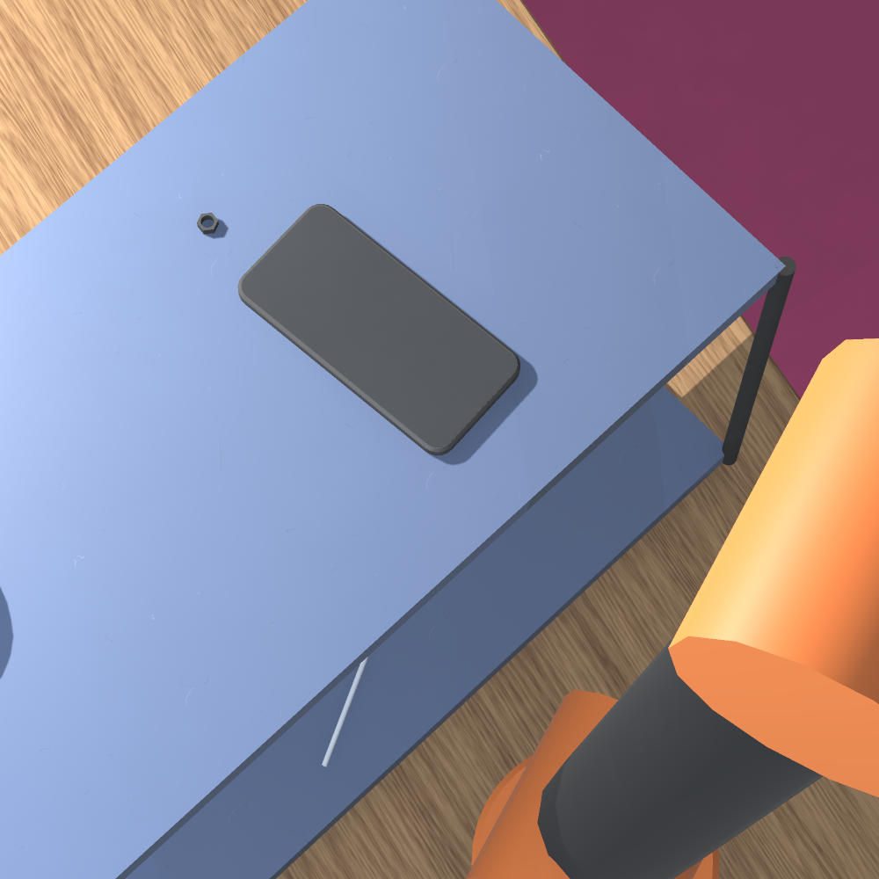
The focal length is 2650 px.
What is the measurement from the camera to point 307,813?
5.086 ft

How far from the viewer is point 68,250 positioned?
1370mm

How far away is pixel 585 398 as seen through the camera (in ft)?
4.401

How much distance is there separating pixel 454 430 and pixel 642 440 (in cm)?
32.5

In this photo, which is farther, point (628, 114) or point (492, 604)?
point (628, 114)

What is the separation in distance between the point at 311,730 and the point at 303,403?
0.296m

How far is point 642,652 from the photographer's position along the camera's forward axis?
159.9 cm

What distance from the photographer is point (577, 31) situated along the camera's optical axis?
2.535m

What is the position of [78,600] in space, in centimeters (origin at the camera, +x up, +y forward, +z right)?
(-8.0, 130.5, -17.8)

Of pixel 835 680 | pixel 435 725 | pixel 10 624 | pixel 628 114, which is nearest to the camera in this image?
pixel 835 680

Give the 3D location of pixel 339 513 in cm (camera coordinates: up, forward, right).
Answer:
(-3.7, 132.0, -5.0)

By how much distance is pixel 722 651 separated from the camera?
2.790 feet

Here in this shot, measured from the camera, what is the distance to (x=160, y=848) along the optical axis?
5.063ft

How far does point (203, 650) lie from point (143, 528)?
0.070 metres

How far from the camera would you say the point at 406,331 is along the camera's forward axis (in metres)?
1.345

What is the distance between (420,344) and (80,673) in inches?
9.36

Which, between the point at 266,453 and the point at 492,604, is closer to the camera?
the point at 266,453

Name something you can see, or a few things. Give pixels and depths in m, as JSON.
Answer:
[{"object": "nut", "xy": [207, 217], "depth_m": 1.373}]
